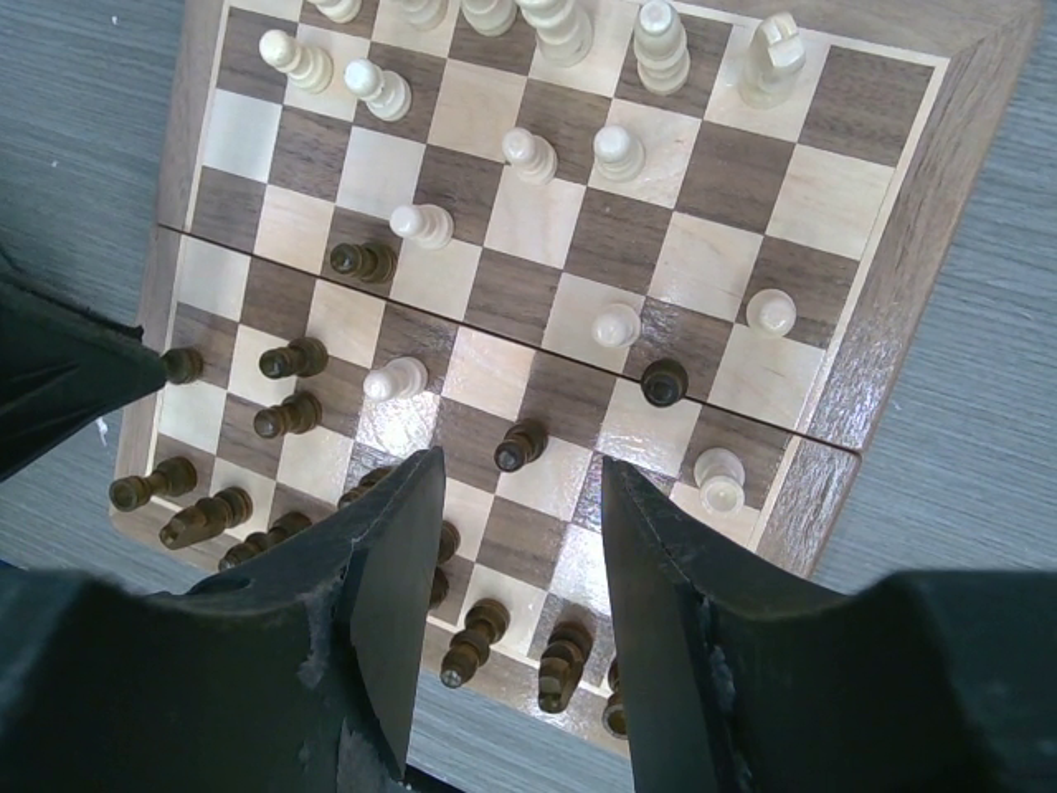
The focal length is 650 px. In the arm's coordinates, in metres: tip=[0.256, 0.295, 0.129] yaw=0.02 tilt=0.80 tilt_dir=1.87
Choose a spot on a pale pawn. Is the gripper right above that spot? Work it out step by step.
Pale pawn: at (306, 65)
Going straight down, the gripper lands at: (590, 420)
Offset right in the image: about -0.099 m
Offset up in the image: about 0.124 m
Image right, in the arm's axes = (cos(yaw), sin(yaw)) = (cos(0.02), sin(0.02)) = (1.000, 0.020)
Image up, in the arm's axes = (-sin(yaw), cos(yaw)) = (-0.020, 1.000)
Move = offset right * image right + offset up * image up = -0.099 * (1.000, 0.020) + 0.124 * (-0.020, 1.000) = (-0.101, 0.122) m
Goal = tip + move = (0.256, 0.295) + (-0.101, 0.122) = (0.155, 0.417) m
Distance to move = sqrt((-0.101)^2 + 0.122^2) = 0.158 m
Lined up (within 0.02 m)? 0.158 >= 0.02, so no
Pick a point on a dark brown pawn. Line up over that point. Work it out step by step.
Dark brown pawn: at (174, 478)
Going straight down, the gripper lands at: (590, 420)
Offset right in the image: about -0.176 m
Offset up in the image: about -0.031 m
Image right, in the arm's axes = (cos(yaw), sin(yaw)) = (cos(0.02), sin(0.02)) = (1.000, 0.020)
Image up, in the arm's axes = (-sin(yaw), cos(yaw)) = (-0.020, 1.000)
Move = offset right * image right + offset up * image up = -0.176 * (1.000, 0.020) + (-0.031) * (-0.020, 1.000) = (-0.175, -0.035) m
Goal = tip + move = (0.256, 0.295) + (-0.175, -0.035) = (0.081, 0.260) m
Distance to move = sqrt((-0.175)^2 + (-0.035)^2) = 0.178 m
Already lined up (within 0.02 m)? 0.178 >= 0.02, so no
